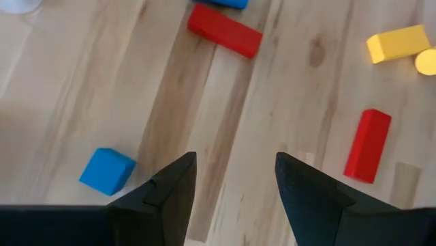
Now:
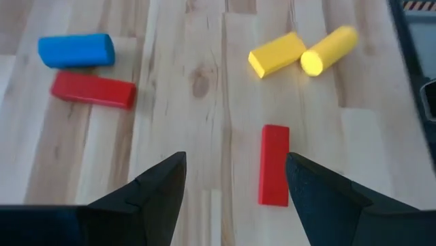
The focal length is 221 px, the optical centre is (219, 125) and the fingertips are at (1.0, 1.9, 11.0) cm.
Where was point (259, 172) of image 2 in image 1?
[350, 148]
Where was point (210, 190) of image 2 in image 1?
[305, 152]
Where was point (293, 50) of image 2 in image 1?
[416, 44]
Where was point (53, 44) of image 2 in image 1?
out of view
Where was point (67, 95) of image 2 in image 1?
[202, 29]
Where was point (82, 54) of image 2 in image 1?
out of view
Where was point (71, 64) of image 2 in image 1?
out of view
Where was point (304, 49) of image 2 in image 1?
[427, 46]
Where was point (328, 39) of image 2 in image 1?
out of view
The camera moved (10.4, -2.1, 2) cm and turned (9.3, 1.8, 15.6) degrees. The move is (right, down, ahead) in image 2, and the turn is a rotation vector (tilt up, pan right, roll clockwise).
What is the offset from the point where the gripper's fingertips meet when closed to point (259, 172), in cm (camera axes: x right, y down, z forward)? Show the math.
In image 1: (350, 148)
Lens distortion: small
Corrected for the turn = (350, 148) rotated by (-9.3, -1.8, -15.6) degrees = (349, 148)
Shift in x = 349 - 259 = 90 px
Pixels from centre = 349 - 219 = 130 px
Depth = (focal length * move right - pixels from centre * move ahead) / shift = (221 * 10.4 - 130 * 2) / 90 = (2298.4 - 260) / 90 = 2038.4 / 90 = 22.6 cm
Right of the camera = (x - centre x) * depth / focal length = (259 - 219) * 22.6 / 221 = 4.1 cm
Down from the camera = (y - centre y) * depth / focal length = (172 - 125) * 22.6 / 221 = 4.8 cm
Offset = (right, down, depth) - fingertips = (4.1, 4.8, 22.6) - (1.0, 1.9, 11.0) = (3.1, 2.9, 11.6) cm
Between the fingers? no
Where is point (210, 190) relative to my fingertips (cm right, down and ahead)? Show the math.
In image 1: (305, 152)
Lens distortion: small
Corrected for the turn = (305, 152) rotated by (-9.3, -1.8, -15.6) degrees = (308, 165)
Shift in x = 308 - 210 = 98 px
Pixels from centre = 308 - 219 = 89 px
Depth = (focal length * move right - pixels from centre * move ahead) / shift = (221 * 10.4 - 89 * 2) / 98 = (2298.4 - 178) / 98 = 2120.4 / 98 = 21.6 cm
Right of the camera = (x - centre x) * depth / focal length = (210 - 219) * 21.6 / 221 = -0.9 cm
Down from the camera = (y - centre y) * depth / focal length = (190 - 125) * 21.6 / 221 = 6.4 cm
Offset = (right, down, depth) - fingertips = (-0.9, 6.4, 21.6) - (1.0, 1.9, 11.0) = (-1.9, 4.5, 10.6) cm
Between the fingers? no
